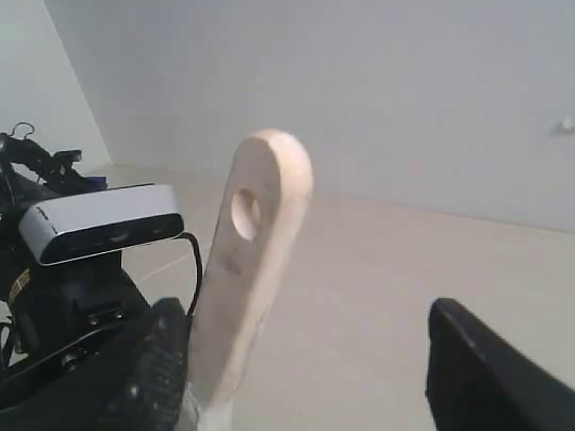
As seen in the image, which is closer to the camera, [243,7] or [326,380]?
[326,380]

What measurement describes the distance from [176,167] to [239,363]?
4.617ft

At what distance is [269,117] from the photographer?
3.237 feet

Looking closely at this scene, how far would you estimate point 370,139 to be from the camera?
2.571ft

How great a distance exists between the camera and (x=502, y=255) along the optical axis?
0.58 m

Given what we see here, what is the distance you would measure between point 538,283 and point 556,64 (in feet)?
0.71

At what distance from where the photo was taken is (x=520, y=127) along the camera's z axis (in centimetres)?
57.1

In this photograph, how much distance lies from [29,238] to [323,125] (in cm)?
64.0

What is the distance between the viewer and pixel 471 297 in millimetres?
533

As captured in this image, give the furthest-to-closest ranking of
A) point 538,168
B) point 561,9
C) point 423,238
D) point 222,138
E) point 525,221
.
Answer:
point 222,138 → point 423,238 → point 525,221 → point 538,168 → point 561,9

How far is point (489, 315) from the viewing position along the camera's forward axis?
0.50 metres

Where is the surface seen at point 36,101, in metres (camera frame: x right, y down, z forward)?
(-0.900, -0.411, 1.916)

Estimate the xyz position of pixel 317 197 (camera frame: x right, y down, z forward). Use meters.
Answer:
(0.056, -0.033, 0.955)

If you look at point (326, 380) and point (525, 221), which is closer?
point (326, 380)

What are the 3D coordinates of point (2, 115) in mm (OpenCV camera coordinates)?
(-993, -351, 1870)

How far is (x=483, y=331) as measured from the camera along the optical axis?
3.97 inches

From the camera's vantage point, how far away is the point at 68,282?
307 mm

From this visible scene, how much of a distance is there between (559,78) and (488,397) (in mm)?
514

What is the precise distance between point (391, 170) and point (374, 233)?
105 millimetres

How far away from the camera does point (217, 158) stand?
1259 mm

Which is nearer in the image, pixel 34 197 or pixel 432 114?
pixel 34 197

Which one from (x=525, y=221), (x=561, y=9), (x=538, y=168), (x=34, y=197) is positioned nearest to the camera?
(x=34, y=197)

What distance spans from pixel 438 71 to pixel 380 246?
0.768ft
